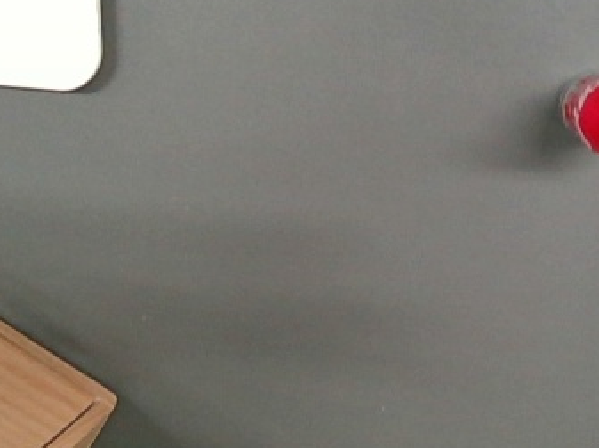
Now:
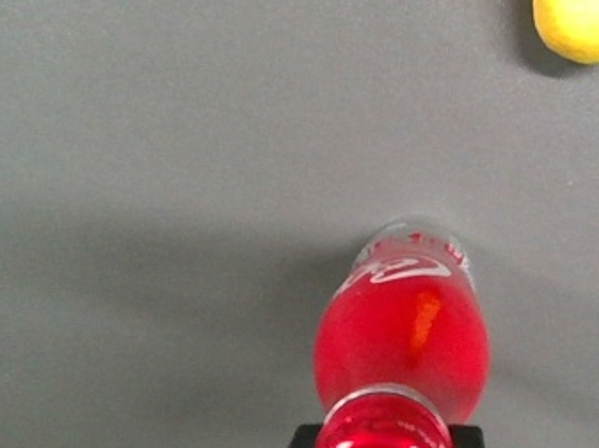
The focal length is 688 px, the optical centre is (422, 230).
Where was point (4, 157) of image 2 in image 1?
[357, 55]
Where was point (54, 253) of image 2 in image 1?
[386, 108]
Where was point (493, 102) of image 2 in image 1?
out of view
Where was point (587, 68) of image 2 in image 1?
out of view
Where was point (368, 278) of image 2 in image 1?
out of view
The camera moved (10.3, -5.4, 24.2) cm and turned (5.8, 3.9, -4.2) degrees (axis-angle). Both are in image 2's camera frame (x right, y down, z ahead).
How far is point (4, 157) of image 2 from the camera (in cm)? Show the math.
Same point in image 1: (357, 55)
Lens distortion: small
Without the rotation = (357, 55) rotated by (-5.8, -3.9, 4.2) degrees = (322, 120)
Disparity in x = 322 - 4 = 318 px
Pixels from centre = 322 - 422 = -100 px
Depth = (focal length · move right - pixels from centre · move ahead) / disparity = (688 · 10.3 - (-100) · 24.2) / 318 = (7086.4 - (-2420)) / 318 = 9506.4 / 318 = 29.9 cm
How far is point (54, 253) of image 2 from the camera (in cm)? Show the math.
Same point in image 1: (386, 108)
Lens distortion: small
Without the rotation = (386, 108) rotated by (-5.8, -3.9, 4.2) degrees = (346, 174)
Disparity in x = 346 - 54 = 292 px
Pixels from centre = 346 - 422 = -76 px
Depth = (focal length · move right - pixels from centre · move ahead) / disparity = (688 · 10.3 - (-76) · 24.2) / 292 = (7086.4 - (-1839.2)) / 292 = 8925.6 / 292 = 30.6 cm
